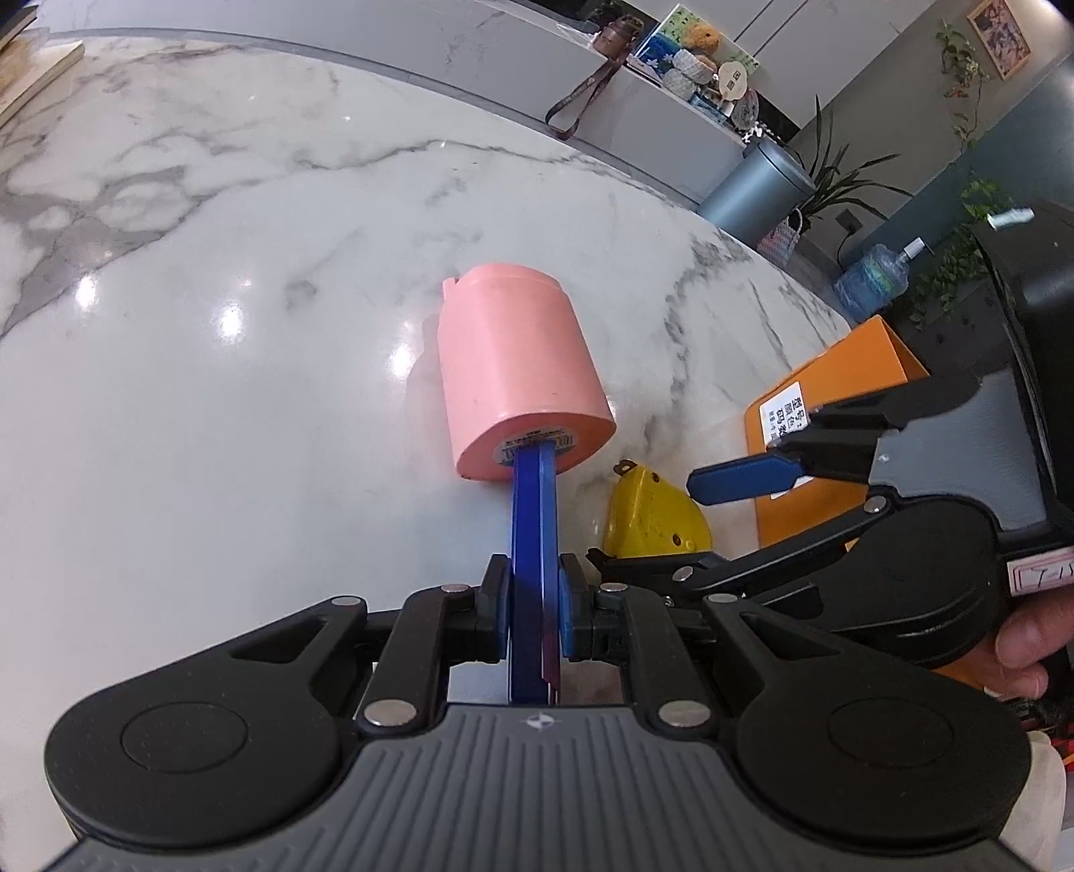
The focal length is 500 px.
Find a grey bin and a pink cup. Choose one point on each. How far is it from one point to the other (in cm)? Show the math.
Grey bin: at (770, 183), depth ≈ 134.9 cm
Pink cup: at (516, 364), depth ≈ 16.5 cm
Offset in the image plane ≈ 113.3 cm
Depth offset = 134.9 - 16.5 = 118.4 cm
Straight-line distance = √(offset in the image plane² + depth offset²) = √(113.3² + 118.4²) = 163.9 cm
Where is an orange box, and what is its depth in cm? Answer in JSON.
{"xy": [870, 358], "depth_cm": 22.8}
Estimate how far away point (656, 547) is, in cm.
19.8
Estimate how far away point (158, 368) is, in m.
0.147
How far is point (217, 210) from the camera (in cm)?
18.8
